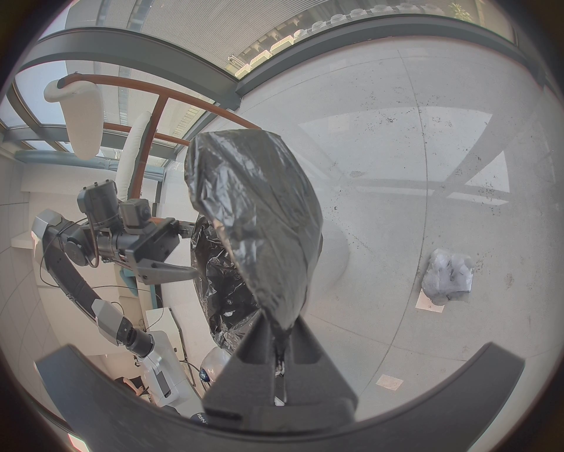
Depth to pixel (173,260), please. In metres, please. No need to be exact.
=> 1.43 m or so.
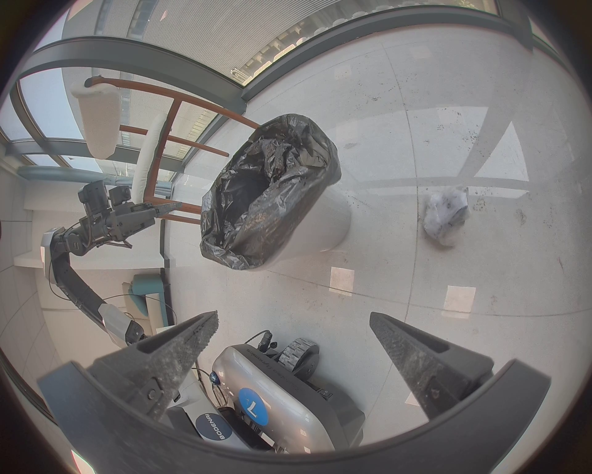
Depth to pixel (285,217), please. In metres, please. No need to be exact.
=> 0.18 m or so.
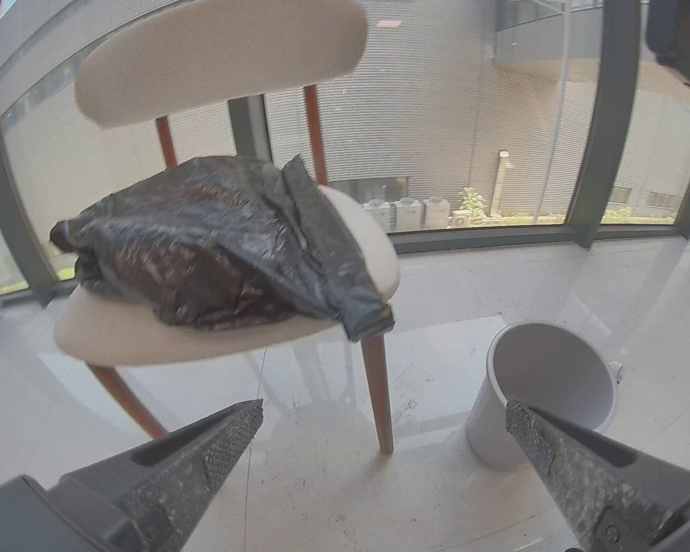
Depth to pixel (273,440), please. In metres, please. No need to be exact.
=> 0.51 m or so.
